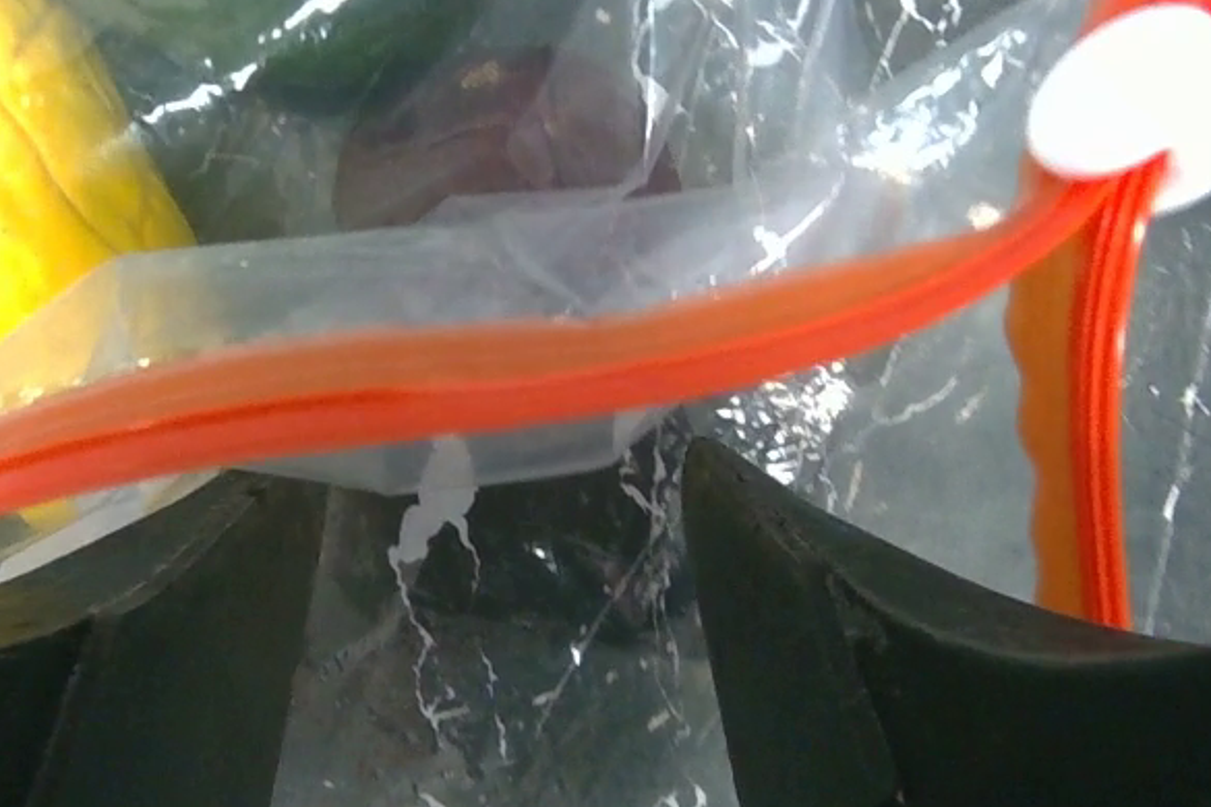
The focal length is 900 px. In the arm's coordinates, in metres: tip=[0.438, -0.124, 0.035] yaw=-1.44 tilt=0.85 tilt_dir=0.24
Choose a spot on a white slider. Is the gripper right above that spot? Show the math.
White slider: at (1147, 92)
Where the gripper would land: (510, 444)
Gap right in the picture ~ 0.103 m
Gap up in the picture ~ 0.059 m
Picture right, in the arm's axes = (cos(yaw), sin(yaw)) = (cos(-1.44), sin(-1.44)) = (0.130, -0.991)
Picture up, in the arm's axes = (-sin(yaw), cos(yaw)) = (0.991, 0.130)
Move = gap right * picture right + gap up * picture up = 0.103 * (0.130, -0.991) + 0.059 * (0.991, 0.130) = (0.072, -0.094) m
New position = tip + move = (0.438, -0.124) + (0.072, -0.094) = (0.510, -0.218) m
Length of the move = sqrt(0.072**2 + (-0.094)**2) = 0.118 m
Lined up (within 0.02 m)? 0.118 >= 0.02, so no
